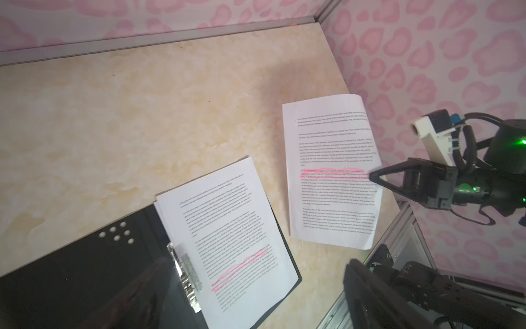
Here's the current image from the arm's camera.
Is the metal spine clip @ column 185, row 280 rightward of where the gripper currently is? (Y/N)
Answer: N
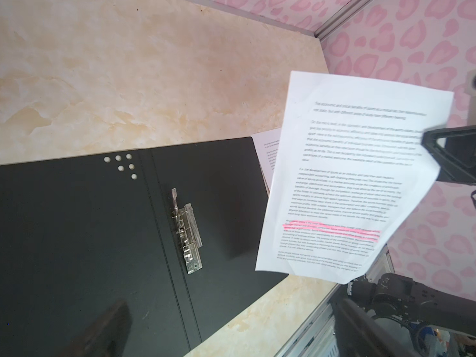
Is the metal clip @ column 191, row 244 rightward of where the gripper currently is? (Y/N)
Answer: N
